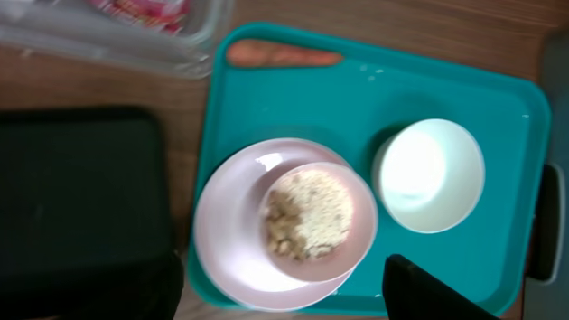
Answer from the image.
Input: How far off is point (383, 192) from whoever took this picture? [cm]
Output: 29.9 centimeters
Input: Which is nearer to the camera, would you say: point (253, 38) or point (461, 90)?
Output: Point (253, 38)
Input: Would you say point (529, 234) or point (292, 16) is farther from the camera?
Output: Point (529, 234)
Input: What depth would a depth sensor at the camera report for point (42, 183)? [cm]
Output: 28.6 centimeters
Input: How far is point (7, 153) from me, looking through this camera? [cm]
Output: 28.0 centimeters
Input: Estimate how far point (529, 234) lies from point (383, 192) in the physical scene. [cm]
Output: 22.9 centimeters
